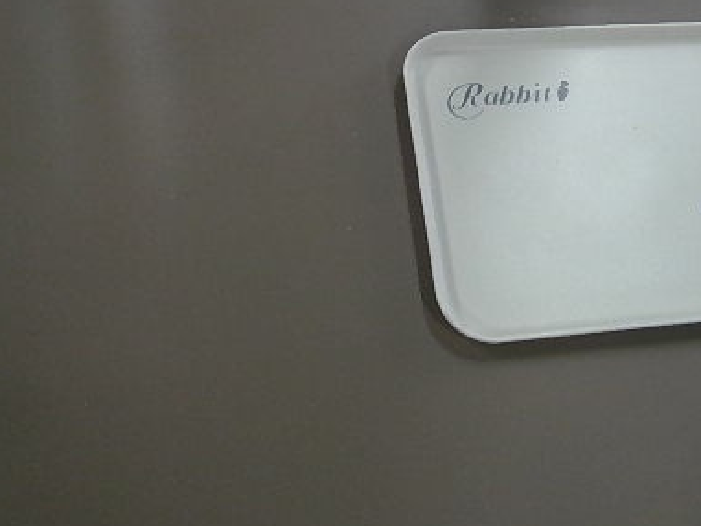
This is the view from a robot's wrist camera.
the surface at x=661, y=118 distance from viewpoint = 57.3 cm
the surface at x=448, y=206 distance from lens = 54.0 cm
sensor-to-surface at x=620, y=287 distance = 52.5 cm
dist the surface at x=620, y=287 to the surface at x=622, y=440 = 9.4 cm
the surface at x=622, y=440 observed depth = 49.2 cm
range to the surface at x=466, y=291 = 51.9 cm
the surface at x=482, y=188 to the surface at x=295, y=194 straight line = 12.0 cm
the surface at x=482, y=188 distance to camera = 54.6 cm
